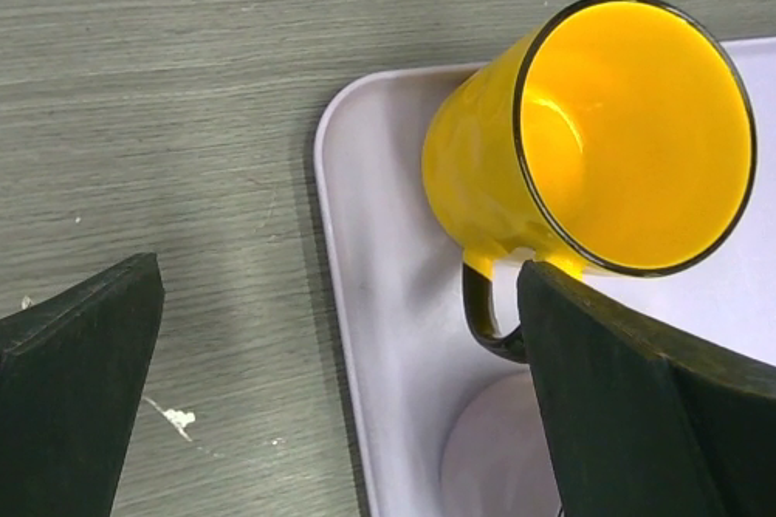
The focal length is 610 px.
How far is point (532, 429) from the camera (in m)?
0.201
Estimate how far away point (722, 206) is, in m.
0.191
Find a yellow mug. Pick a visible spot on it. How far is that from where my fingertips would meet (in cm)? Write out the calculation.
Where the fingertips would meet: at (337, 269), depth ≈ 14.9 cm
Yellow mug: at (600, 147), depth ≈ 25.4 cm
Ahead = object depth − fingertip depth = 25.4 − 14.9 = 10.5 cm
Right of the fingertips ≈ 10.9 cm
Down from the fingertips ≈ -3.9 cm
Total distance = √(ahead² + right² + down²) = √(10.5² + 10.9² + (-3.9)²) = 15.6 cm
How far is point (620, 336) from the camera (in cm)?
9.6
